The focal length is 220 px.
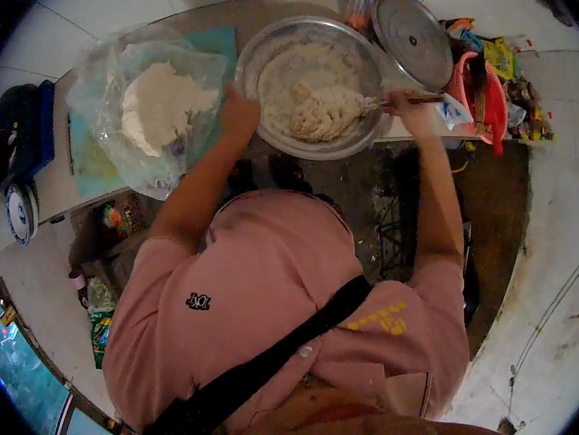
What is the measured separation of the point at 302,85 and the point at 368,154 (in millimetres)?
982

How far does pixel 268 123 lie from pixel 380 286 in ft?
1.372

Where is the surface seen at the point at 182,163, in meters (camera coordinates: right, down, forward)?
(-0.243, -0.121, 0.454)

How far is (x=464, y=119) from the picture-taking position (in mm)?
473

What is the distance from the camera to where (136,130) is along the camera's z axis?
1.372 feet

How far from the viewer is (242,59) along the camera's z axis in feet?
1.188

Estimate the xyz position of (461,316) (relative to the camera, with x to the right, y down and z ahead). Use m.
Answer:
(0.219, 0.128, 0.201)

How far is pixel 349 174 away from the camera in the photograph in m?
1.354

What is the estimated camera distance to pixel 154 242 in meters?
0.273

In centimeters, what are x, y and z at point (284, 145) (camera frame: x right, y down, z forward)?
(-1.1, -14.5, 43.5)

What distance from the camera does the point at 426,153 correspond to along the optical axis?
0.298 meters

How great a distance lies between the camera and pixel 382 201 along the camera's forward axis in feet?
4.557

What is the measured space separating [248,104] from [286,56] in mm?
202

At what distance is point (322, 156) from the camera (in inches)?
17.27

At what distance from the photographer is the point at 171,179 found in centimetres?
46.3
